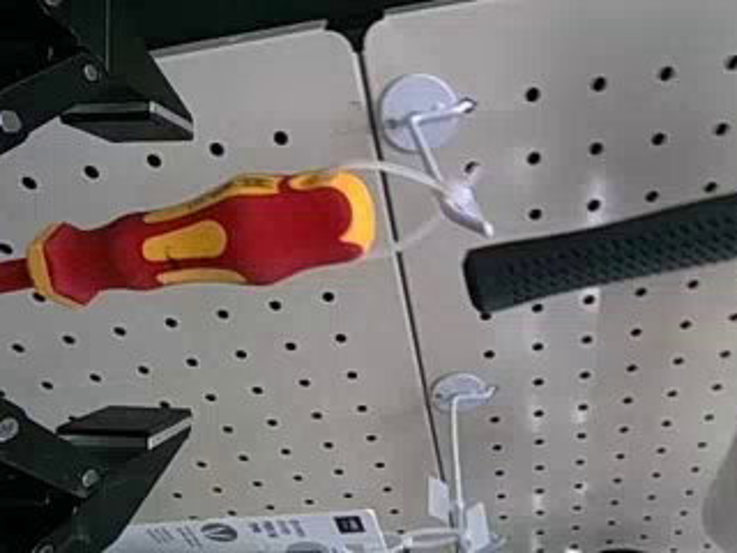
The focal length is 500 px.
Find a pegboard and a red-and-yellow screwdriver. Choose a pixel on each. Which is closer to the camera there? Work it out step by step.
Pegboard: at (567, 381), depth ≈ 31.2 cm
Red-and-yellow screwdriver: at (259, 240), depth ≈ 13.7 cm
Comparison: 13.7 < 31.2
Closer to the camera: red-and-yellow screwdriver
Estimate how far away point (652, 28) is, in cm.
20.5
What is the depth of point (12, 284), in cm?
14.9
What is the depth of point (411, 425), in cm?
32.7
